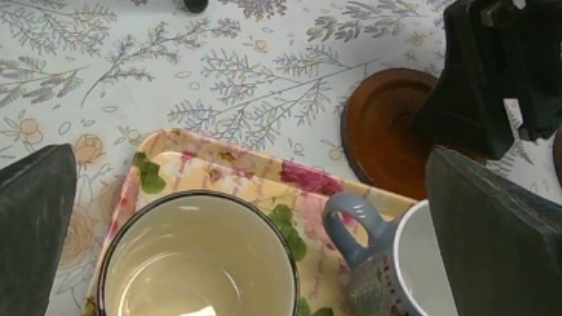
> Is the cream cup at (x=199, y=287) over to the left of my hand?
Yes.
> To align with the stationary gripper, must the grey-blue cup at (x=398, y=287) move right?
No.
